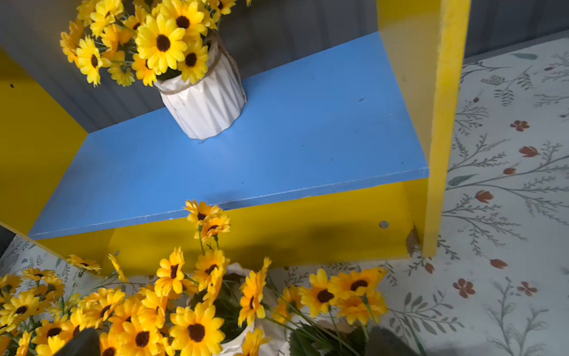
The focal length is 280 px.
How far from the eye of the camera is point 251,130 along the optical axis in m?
0.33

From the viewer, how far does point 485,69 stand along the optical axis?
0.47 meters

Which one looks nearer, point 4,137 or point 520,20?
point 4,137

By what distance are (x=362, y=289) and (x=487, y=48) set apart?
49.7 centimetres

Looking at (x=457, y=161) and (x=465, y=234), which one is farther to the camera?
(x=457, y=161)

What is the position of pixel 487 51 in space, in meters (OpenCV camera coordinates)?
(0.316, -0.188, 0.519)

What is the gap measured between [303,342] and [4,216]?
0.41 metres

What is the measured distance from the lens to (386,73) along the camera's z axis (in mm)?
312

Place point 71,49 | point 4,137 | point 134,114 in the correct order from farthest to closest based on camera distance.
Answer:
1. point 134,114
2. point 4,137
3. point 71,49

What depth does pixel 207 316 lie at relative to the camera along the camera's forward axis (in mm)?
198

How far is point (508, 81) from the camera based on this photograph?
1.454 feet

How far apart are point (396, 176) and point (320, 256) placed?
15.9cm

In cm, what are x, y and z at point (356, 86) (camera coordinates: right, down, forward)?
(7.2, -9.0, 31.6)

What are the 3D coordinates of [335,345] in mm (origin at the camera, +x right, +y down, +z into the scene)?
(39, 127, 238)

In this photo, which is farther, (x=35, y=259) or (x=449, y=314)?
(x=35, y=259)

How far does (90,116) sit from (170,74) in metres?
0.50

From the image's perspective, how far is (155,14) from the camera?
25.1 cm

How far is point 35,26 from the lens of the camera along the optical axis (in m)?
0.47

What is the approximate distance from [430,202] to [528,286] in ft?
0.42

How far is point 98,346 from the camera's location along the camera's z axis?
83 mm

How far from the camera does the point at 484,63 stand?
476 mm

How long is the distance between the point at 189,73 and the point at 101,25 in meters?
0.08

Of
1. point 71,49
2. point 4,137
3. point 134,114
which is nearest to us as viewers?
point 71,49
